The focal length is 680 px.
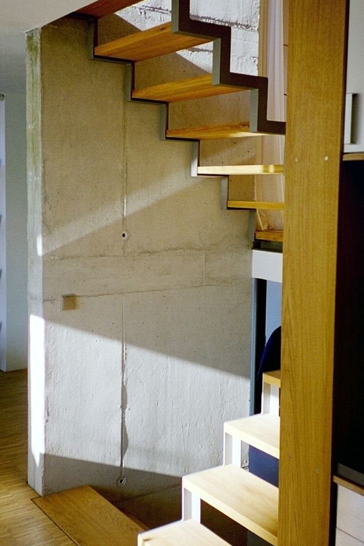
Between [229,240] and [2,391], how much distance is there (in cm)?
263

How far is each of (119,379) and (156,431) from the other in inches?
19.8

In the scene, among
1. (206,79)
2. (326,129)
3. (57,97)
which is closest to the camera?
(326,129)

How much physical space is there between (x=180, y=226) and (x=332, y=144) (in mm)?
2415

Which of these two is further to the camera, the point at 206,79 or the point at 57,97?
the point at 57,97

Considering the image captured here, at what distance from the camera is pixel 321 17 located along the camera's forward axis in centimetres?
225

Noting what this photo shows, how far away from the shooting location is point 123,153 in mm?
4261

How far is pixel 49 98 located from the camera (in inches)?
155

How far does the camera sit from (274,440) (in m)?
3.46

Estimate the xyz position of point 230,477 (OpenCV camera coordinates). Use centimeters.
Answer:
(25, 106, 356)

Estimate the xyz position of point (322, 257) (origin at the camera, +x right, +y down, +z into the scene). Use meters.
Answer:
(0.48, -0.05, 2.32)

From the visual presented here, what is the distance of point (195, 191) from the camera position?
183 inches

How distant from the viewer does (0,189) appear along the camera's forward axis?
666cm

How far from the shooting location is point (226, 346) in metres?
4.96

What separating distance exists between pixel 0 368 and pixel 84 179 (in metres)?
3.36

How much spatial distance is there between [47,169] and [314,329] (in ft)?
7.09

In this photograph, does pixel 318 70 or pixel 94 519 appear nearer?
pixel 318 70

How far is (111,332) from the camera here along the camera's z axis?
434cm

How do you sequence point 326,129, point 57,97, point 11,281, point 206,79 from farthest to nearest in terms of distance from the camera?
1. point 11,281
2. point 57,97
3. point 206,79
4. point 326,129

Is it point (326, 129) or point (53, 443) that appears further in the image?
point (53, 443)

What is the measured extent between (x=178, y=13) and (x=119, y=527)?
2.70 metres

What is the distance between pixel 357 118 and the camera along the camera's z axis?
218cm

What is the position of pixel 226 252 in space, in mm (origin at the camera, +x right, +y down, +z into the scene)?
(321, -147, 4874)
